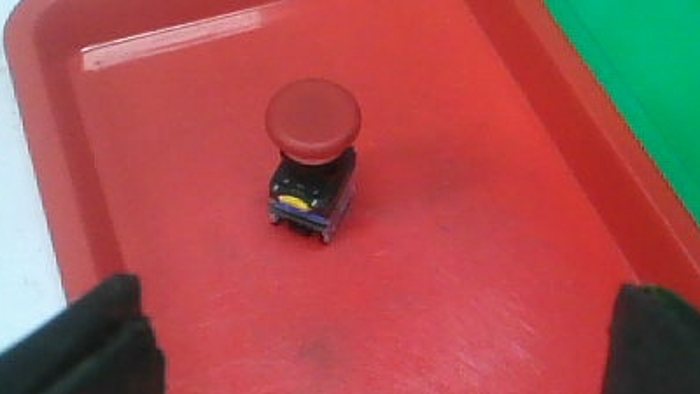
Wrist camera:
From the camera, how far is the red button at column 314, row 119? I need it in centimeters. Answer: Close to 33.9 cm.
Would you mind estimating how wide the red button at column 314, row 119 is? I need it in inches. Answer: Somewhere near 1.4 in.
